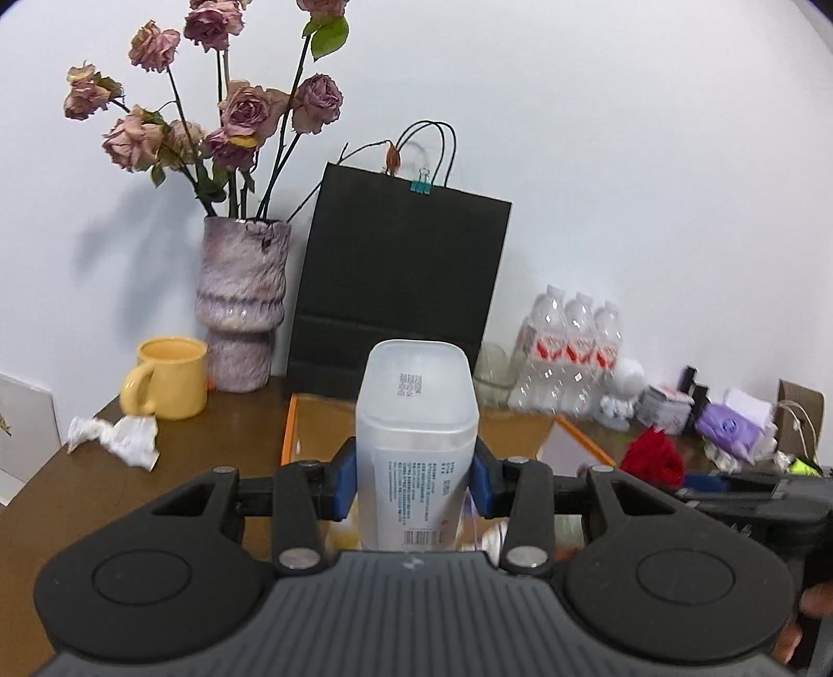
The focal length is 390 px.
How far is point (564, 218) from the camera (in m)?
0.607
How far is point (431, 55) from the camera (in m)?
0.496
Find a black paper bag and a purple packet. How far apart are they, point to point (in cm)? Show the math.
Black paper bag: pixel (397, 262), depth ≈ 49.0 cm
Purple packet: pixel (730, 431), depth ≈ 53.6 cm
Gap across the image ≈ 66.6 cm
Depth gap = 53.6 - 49.0 = 4.6 cm
Distance = sqrt(gap across the image^2 + depth gap^2) = sqrt(66.6^2 + 4.6^2) = 66.8 cm
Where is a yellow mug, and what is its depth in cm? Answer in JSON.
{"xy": [169, 384], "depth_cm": 38.6}
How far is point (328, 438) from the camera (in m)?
0.411
